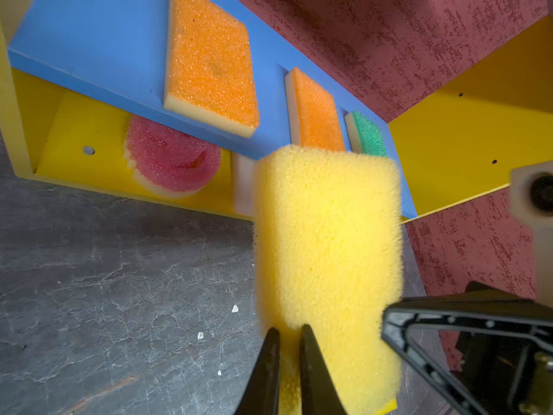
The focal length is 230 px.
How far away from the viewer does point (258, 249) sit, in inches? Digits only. 3.9
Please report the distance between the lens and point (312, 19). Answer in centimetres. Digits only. 48.0
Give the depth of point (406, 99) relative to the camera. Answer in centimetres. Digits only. 70.2
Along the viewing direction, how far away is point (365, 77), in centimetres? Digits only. 61.9
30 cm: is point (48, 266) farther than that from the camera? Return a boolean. False
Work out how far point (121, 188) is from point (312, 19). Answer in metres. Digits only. 0.477
